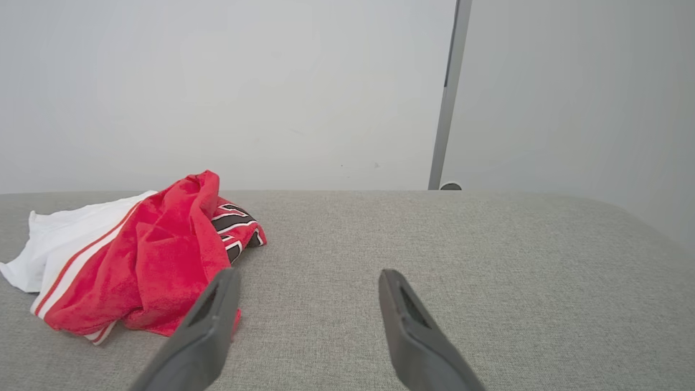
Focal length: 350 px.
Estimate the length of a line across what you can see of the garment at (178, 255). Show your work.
Actual size ~ 20.9 cm
Opposite edges: (28, 291), (264, 235)
Size in pixels = sqrt((264 - 28)**2 + (291 - 235)**2) = 243 px
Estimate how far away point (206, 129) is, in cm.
67.4
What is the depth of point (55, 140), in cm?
70.2
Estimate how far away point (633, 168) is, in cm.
64.9
